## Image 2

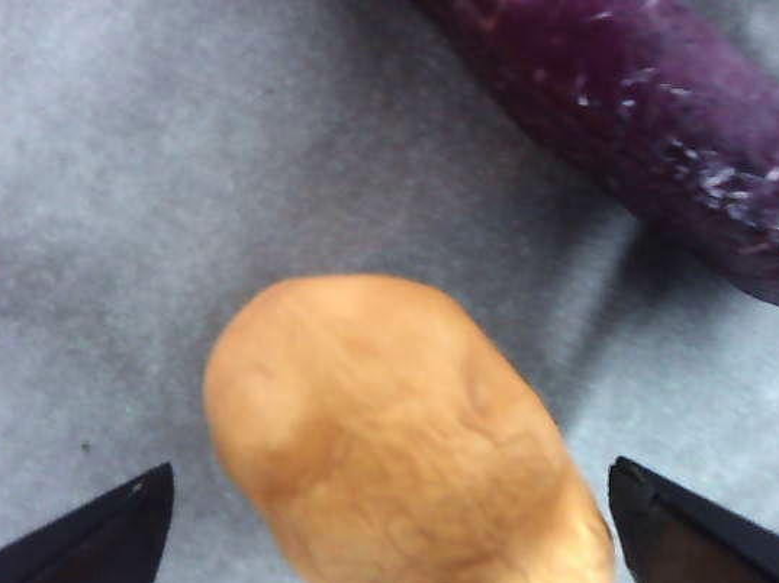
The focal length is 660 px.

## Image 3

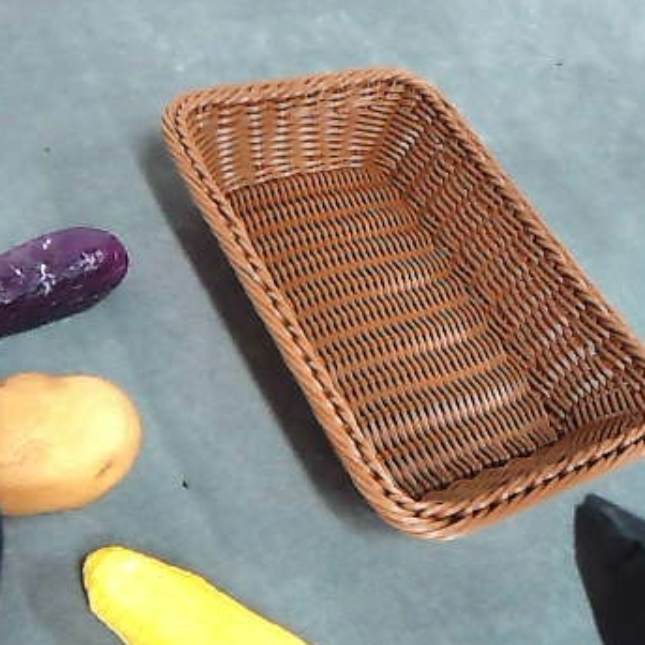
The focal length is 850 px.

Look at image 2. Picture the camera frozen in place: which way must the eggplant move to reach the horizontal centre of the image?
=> left
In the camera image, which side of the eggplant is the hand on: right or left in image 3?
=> right
